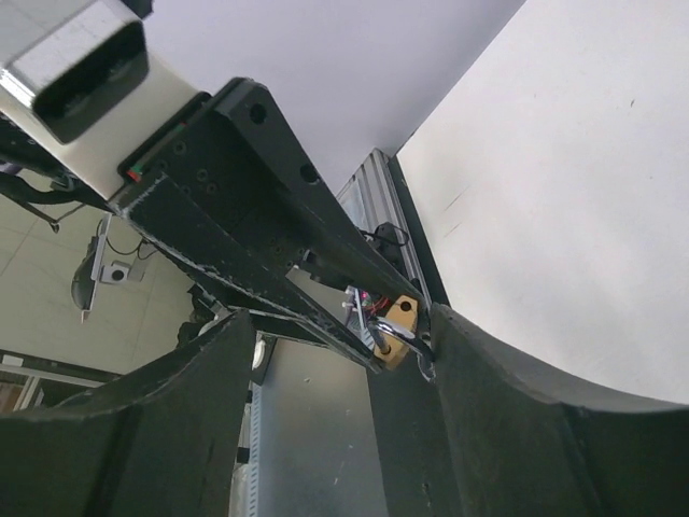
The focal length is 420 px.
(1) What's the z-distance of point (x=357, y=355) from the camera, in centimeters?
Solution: 18.2 cm
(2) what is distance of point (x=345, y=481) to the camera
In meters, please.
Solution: 0.547 m
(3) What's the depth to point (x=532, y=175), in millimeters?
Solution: 471 mm
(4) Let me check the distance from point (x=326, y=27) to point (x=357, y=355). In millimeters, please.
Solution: 634 mm
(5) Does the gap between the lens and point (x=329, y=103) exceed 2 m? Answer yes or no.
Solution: no
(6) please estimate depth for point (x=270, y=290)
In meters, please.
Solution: 0.174 m
